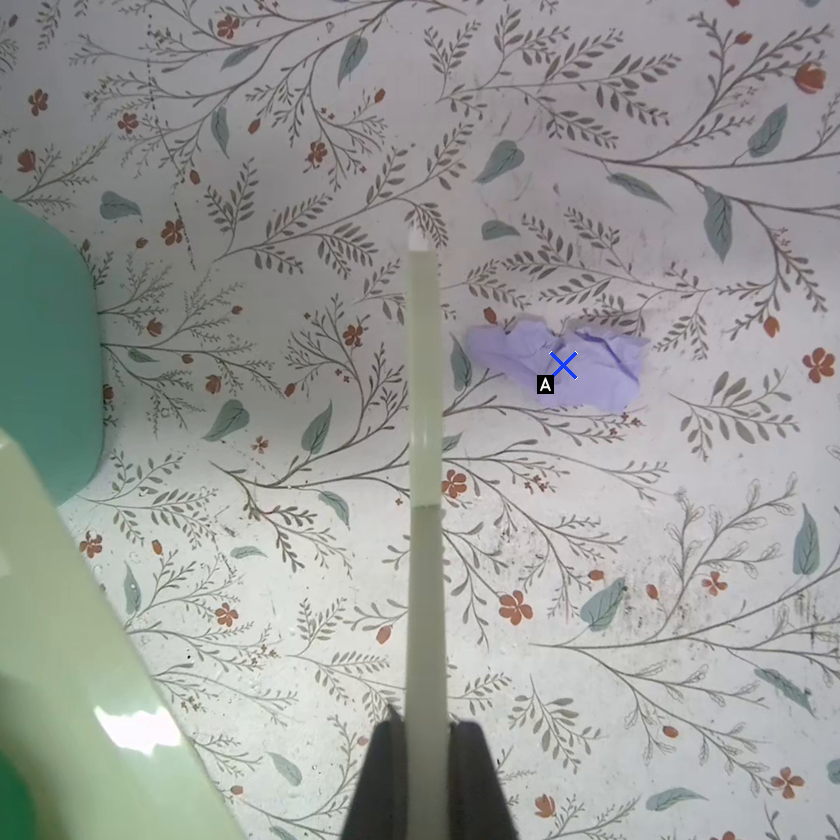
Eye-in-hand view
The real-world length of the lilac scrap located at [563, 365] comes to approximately 96 mm.
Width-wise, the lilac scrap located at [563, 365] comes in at 40 mm.
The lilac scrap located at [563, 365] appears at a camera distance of 289 mm.
